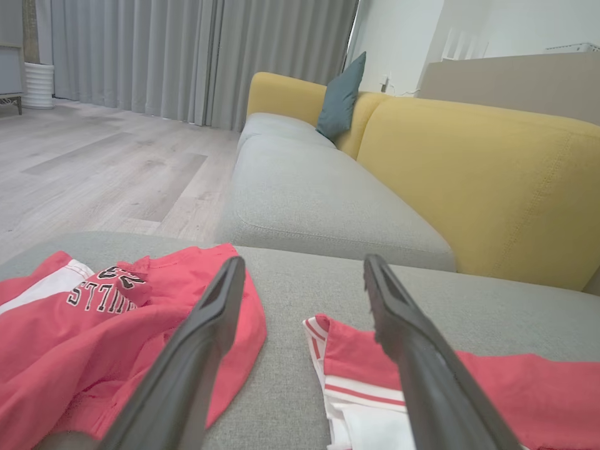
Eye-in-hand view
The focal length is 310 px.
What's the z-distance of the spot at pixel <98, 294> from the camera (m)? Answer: 0.24 m
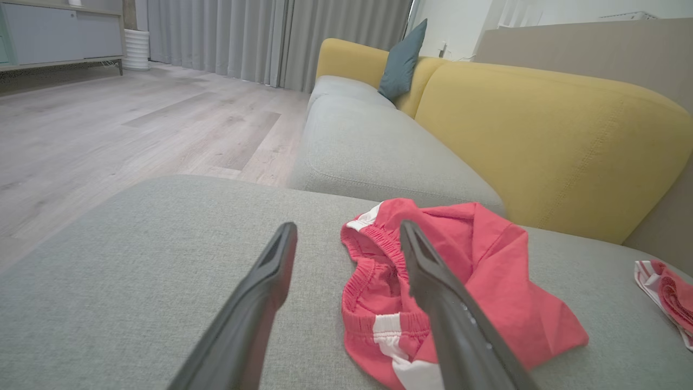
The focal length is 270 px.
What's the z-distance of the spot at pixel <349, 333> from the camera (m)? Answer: 0.21 m
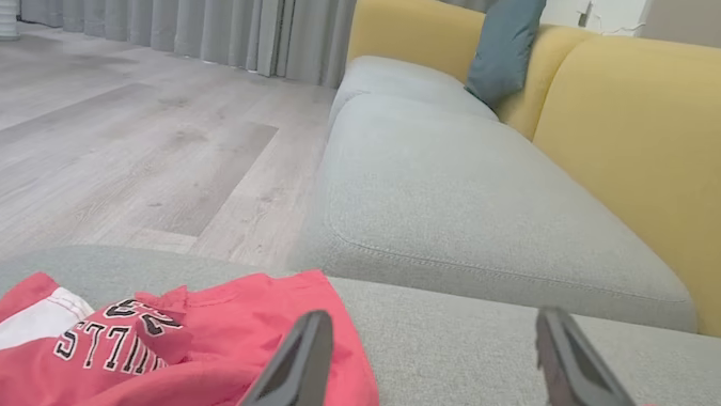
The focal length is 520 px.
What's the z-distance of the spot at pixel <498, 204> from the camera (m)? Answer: 0.76 m
